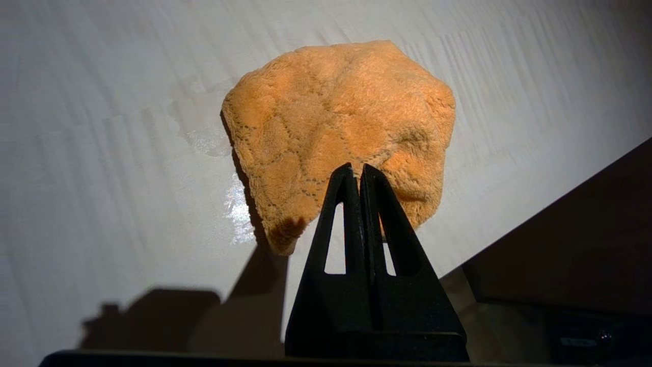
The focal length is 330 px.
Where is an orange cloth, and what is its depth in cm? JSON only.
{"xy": [343, 103], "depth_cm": 19.8}
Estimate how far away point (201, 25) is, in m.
0.244
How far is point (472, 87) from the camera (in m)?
0.333
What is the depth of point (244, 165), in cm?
21.3
